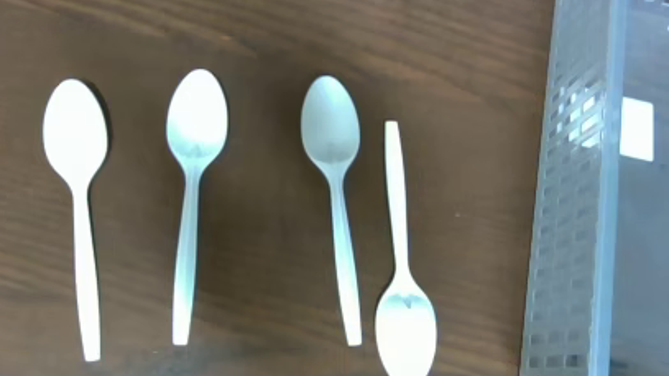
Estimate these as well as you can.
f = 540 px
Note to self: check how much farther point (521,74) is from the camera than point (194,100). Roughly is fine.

roughly 0.06 m

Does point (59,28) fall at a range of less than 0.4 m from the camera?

yes

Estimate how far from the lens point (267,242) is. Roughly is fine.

roughly 0.32 m

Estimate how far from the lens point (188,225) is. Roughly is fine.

roughly 0.31 m

